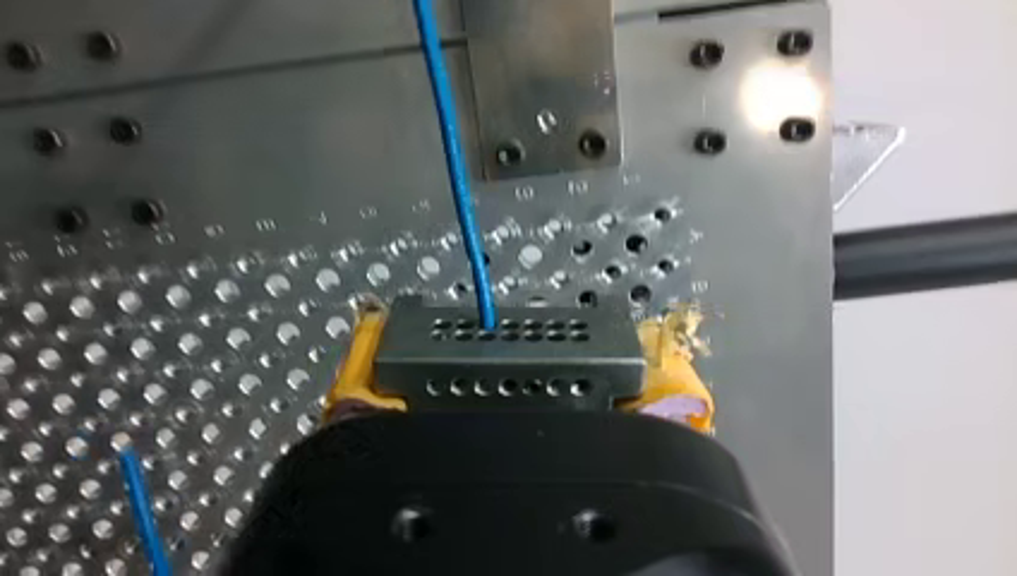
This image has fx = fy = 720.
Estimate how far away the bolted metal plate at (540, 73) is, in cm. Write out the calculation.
Physical span ~ 5.0 cm
Edges: (473, 90), (615, 81)
Span in the image = sqrt((615 - 473)**2 + (90 - 81)**2) = 142 px
Distance from the camera = focal length * physical span / span in the image = 720 * 5.0 / 142 = 25.4 cm
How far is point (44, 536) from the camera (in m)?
0.319
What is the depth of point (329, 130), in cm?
26.7
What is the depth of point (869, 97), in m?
0.290
